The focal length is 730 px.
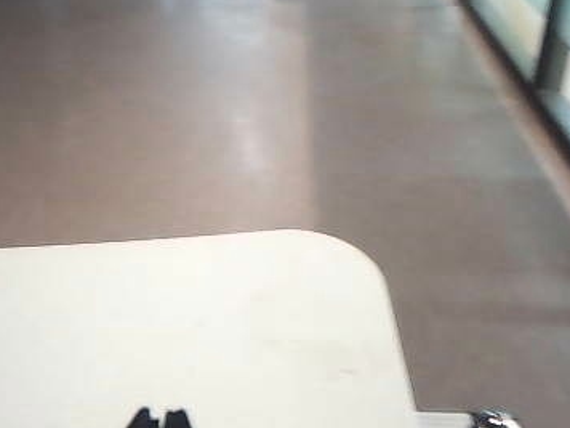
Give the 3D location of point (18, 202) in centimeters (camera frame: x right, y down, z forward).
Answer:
(-63.0, -2.5, 168.7)

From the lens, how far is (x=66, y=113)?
6.805ft

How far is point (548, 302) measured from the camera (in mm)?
1457

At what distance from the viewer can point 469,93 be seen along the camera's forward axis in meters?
2.225

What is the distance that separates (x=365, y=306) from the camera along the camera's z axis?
14.43 inches

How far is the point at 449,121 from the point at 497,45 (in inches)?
23.11

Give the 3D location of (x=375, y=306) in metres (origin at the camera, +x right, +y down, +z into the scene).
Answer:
(0.044, 0.045, 0.367)

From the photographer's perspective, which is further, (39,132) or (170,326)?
(39,132)

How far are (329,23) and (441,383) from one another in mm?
1752

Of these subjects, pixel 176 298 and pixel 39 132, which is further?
pixel 39 132

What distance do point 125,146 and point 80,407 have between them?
1.668 metres

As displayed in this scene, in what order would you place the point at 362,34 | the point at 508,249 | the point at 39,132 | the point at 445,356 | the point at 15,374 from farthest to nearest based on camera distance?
1. the point at 362,34
2. the point at 39,132
3. the point at 508,249
4. the point at 445,356
5. the point at 15,374

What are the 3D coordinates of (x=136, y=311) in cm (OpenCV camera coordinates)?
(-7.3, 4.8, 35.8)

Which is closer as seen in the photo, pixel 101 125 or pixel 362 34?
pixel 101 125

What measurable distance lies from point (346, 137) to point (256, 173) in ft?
1.021

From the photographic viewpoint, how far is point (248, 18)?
2.749 meters

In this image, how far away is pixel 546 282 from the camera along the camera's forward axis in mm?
1502

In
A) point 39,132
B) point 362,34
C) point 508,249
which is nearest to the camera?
point 508,249

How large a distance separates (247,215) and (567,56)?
3.645ft

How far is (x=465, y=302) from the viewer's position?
144.7cm

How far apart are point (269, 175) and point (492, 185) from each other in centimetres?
53.7

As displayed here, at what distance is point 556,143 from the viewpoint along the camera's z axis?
1.984 m

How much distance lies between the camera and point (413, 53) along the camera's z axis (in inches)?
97.85
